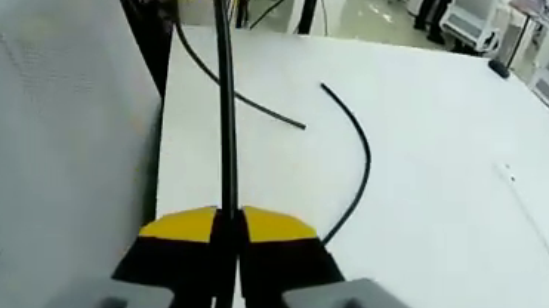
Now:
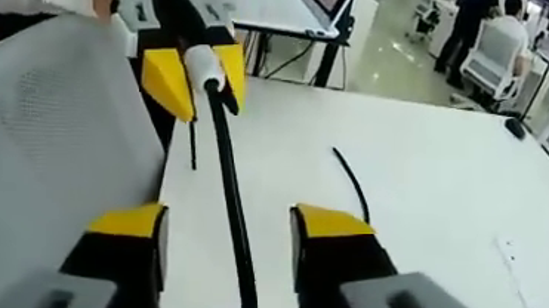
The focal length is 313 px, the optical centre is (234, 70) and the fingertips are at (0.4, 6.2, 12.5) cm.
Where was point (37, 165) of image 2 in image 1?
[41, 104]
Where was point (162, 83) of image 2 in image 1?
out of view
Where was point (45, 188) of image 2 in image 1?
[51, 124]
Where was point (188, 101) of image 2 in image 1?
out of view
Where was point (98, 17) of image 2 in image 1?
out of view
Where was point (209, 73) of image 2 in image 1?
out of view
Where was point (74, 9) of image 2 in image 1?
out of view
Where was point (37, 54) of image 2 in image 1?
out of view
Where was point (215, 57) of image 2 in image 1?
out of view
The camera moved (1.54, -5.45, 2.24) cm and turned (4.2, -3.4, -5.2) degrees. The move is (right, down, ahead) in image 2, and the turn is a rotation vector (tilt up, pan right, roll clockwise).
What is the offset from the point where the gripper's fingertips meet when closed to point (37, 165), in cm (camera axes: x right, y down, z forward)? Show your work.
In image 1: (41, 104)
Lens distortion: too large to triangulate
Depth by eye ≈ 22.2 cm
Right of the camera ≈ -17.0 cm
Down from the camera ≈ 8.1 cm
From the fingertips = (right, down, depth) - fingertips = (-17.0, 8.1, 22.2) - (0.4, 6.2, 12.5) = (-17.4, 1.9, 9.7) cm
Between the fingers? no
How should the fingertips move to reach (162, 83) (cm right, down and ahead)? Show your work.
In image 1: out of view, so can't triangulate
Depth by eye ≈ 17.4 cm
Right of the camera = (x - centre x) * depth / focal length = (162 - 234) * 17.4 / 313 = -4.0 cm
Down from the camera = (y - centre y) * depth / focal length = (83 - 70) * 17.4 / 313 = 0.7 cm
From the fingertips = (right, down, depth) - fingertips = (-4.0, 0.7, 17.4) - (0.4, 6.2, 12.5) = (-4.4, -5.5, 4.9) cm
Between the fingers? no
